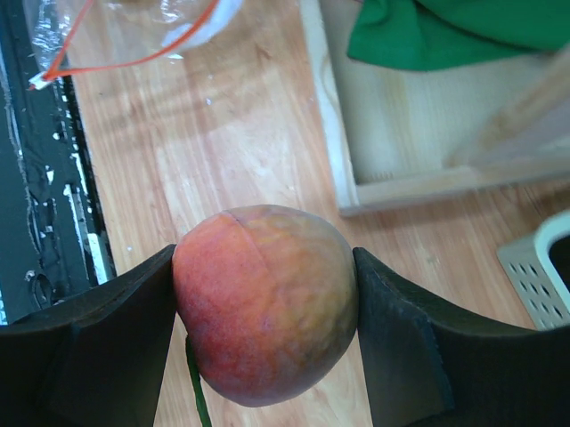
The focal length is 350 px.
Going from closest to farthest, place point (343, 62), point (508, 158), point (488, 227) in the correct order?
point (508, 158) < point (488, 227) < point (343, 62)

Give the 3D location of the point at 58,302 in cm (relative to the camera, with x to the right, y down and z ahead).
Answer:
(-22.3, 9.0, 34.1)

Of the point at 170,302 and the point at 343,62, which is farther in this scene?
the point at 343,62

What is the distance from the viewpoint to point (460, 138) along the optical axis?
296mm

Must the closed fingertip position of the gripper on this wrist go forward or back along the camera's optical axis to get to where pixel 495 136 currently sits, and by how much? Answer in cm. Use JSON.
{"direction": "forward", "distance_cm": 4.9}

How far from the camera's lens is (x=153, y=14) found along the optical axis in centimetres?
36.6

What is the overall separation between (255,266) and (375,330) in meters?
0.04

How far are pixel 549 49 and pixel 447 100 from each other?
0.08 meters

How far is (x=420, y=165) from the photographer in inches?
11.75

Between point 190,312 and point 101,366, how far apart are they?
0.04 m

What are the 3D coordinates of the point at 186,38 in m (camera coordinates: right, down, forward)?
(-0.079, -0.143, 0.285)

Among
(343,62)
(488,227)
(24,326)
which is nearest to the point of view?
(24,326)

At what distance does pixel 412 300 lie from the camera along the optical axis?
0.09 m

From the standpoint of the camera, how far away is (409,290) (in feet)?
0.32

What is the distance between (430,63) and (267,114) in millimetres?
153

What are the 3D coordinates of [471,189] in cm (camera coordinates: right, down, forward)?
(13.8, -1.6, 25.1)

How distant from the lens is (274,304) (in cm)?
10.6

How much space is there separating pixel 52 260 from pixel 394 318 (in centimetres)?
36.7

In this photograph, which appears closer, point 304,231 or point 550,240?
point 304,231

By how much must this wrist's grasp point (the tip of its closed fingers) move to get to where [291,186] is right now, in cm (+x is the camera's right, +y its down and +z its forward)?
(1.5, -4.2, 17.1)

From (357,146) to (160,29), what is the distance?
243 millimetres

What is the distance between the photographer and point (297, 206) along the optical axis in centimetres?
31.7

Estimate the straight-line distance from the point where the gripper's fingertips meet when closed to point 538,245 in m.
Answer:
0.17

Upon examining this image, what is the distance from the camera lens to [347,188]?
0.26 meters

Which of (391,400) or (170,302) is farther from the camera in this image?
(170,302)

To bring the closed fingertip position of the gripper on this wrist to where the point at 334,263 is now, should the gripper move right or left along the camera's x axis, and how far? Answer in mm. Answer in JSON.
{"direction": "right", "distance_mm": 24}

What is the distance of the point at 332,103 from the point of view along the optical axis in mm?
268
